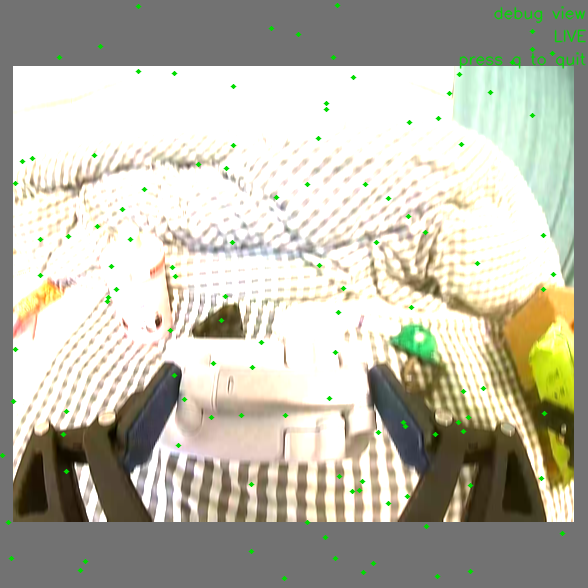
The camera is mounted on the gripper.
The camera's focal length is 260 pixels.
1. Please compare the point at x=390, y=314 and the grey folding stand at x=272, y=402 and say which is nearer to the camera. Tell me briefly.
Should be the grey folding stand at x=272, y=402.
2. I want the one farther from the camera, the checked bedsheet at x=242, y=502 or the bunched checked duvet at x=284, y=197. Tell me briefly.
Looks like the bunched checked duvet.
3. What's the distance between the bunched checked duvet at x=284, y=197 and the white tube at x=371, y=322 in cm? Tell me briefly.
Straight line: 21.6 centimeters.
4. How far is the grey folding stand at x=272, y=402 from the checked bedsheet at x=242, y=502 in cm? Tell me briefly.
Around 16.4 centimeters, point to point.
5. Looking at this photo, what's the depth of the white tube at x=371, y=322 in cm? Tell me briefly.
About 37.0 centimeters from the camera.
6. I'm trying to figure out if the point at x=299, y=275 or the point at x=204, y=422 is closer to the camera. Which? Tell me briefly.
The point at x=204, y=422 is closest.
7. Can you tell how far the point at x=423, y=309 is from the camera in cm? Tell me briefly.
Estimated at 41.1 centimeters.
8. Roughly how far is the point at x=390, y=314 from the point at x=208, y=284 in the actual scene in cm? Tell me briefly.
The distance is about 29.8 centimeters.
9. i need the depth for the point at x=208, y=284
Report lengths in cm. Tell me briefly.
Close to 37.4 centimeters.
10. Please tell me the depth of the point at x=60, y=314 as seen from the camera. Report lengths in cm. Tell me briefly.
Around 31.8 centimeters.
